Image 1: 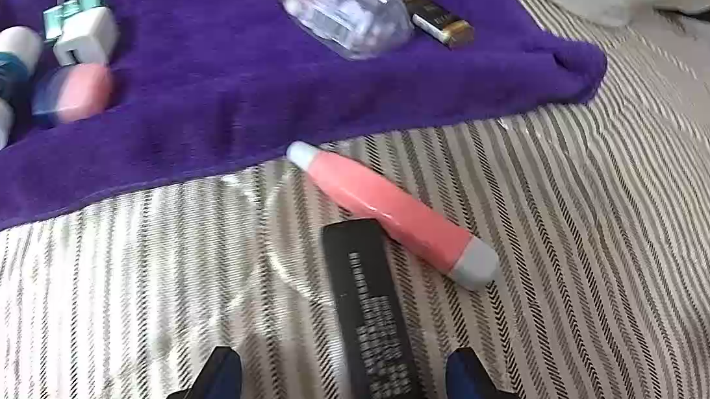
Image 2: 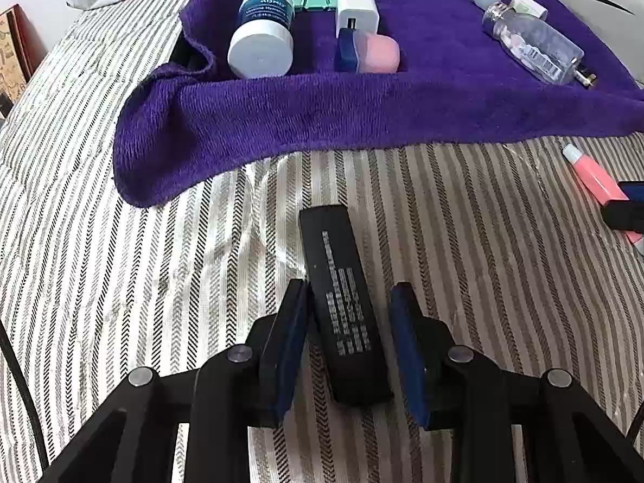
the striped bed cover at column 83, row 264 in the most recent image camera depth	12.0 cm
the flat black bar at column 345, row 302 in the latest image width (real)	2.1 cm
